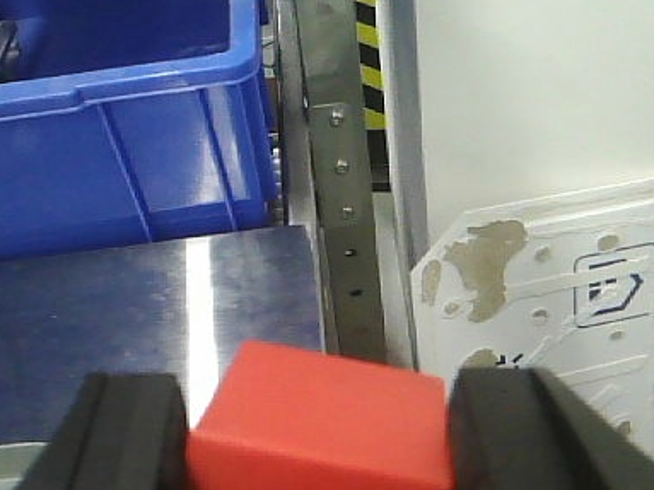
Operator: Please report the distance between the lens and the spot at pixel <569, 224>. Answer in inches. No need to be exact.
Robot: About 36 in.
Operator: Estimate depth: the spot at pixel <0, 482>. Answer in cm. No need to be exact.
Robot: That's 48 cm.
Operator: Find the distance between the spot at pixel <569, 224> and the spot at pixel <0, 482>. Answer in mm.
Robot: About 642 mm apart.
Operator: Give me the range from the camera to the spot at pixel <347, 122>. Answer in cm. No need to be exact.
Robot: Roughly 76 cm.
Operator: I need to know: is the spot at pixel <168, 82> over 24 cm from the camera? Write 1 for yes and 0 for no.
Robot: 1
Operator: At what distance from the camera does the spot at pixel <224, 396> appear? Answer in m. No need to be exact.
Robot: The depth is 0.10 m.
